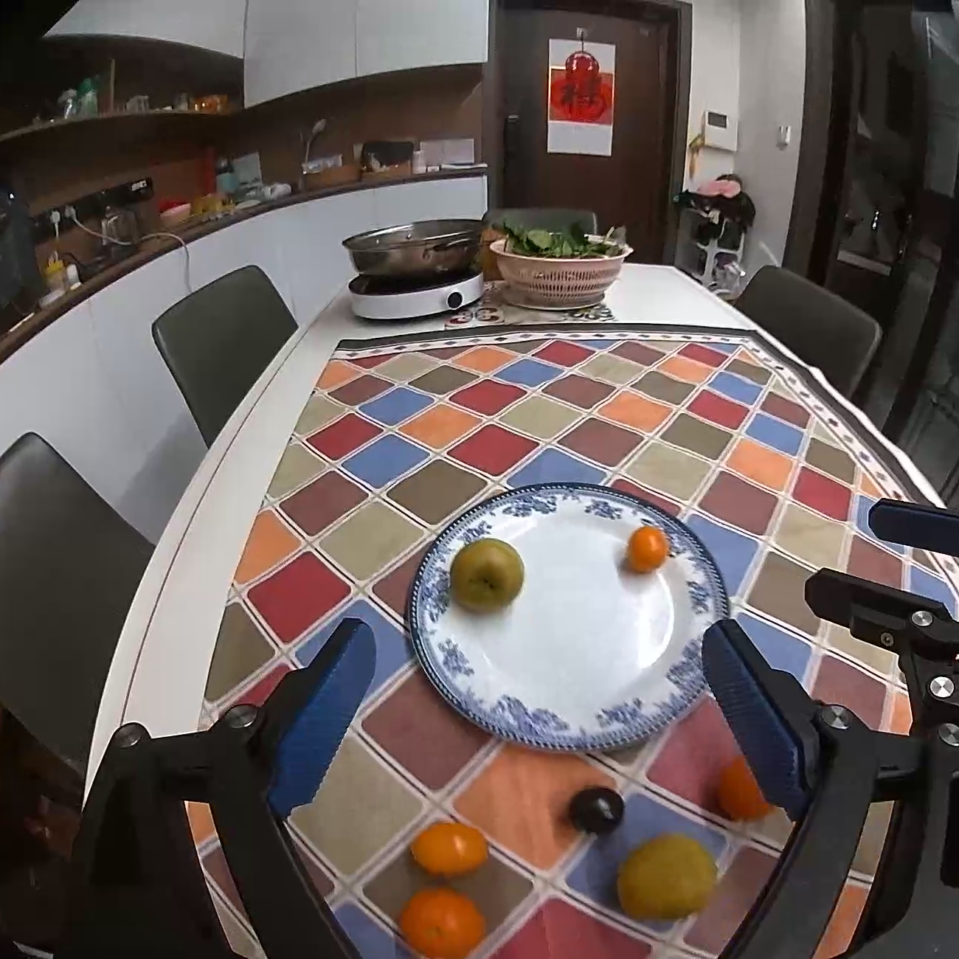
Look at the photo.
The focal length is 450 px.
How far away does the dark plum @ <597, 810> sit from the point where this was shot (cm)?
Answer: 18.7cm
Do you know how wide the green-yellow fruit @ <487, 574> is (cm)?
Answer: 4.8cm
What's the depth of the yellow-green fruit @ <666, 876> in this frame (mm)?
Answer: 144mm
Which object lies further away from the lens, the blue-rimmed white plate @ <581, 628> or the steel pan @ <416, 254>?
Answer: the steel pan
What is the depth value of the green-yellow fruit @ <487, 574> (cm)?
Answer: 28.0cm
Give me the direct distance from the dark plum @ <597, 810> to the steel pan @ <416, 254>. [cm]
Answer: 73.8cm
